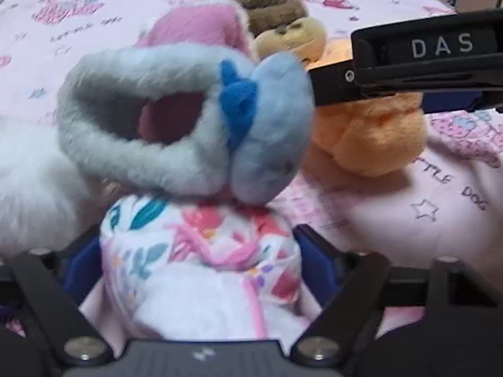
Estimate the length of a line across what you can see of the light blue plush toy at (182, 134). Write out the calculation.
Real span ≈ 4.7 cm
Endpoints: (176, 195), (192, 43)
Span in pixels = √((192 − 176)² + (195 − 43)²) = 153 px
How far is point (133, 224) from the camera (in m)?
0.115
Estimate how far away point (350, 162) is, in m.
0.170
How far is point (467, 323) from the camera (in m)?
0.057
